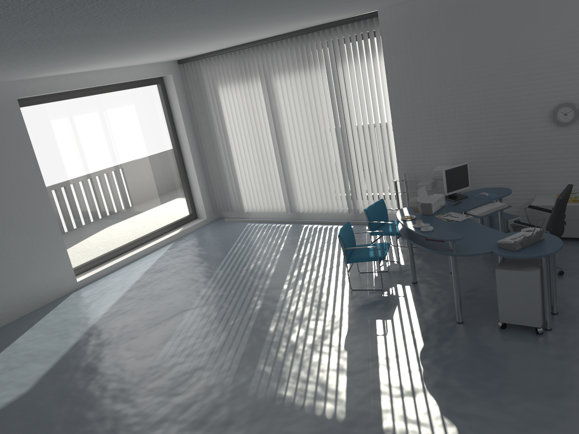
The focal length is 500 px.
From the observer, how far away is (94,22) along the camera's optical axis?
3.58m

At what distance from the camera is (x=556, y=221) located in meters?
5.13

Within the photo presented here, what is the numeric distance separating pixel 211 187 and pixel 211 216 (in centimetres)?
61

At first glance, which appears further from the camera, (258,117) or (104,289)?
(258,117)

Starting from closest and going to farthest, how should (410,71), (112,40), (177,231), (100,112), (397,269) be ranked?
(112,40) < (397,269) < (410,71) < (100,112) < (177,231)

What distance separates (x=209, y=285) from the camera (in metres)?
7.01

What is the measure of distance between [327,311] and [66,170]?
502cm

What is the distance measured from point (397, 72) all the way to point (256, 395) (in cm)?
492

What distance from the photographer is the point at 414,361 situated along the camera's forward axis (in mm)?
4423

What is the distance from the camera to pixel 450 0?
254 inches

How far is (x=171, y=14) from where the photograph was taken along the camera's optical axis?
386 centimetres

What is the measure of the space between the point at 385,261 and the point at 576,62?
3293mm

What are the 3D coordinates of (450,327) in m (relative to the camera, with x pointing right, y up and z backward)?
(1.55, -1.07, -4.84)

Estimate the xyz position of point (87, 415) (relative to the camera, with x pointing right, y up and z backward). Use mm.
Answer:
(-1837, -1806, -4556)

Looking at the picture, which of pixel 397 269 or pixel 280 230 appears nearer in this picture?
pixel 397 269

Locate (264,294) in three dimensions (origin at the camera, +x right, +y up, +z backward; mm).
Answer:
(-320, -982, -6378)

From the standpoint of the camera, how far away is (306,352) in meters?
4.89

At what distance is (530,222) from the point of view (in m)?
5.71

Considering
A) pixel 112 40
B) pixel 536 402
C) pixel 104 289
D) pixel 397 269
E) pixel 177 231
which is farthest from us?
pixel 177 231

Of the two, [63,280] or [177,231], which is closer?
[63,280]

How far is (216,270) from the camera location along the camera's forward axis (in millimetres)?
7515

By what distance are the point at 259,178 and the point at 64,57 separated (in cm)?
445

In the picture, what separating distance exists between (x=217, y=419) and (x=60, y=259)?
4652 mm
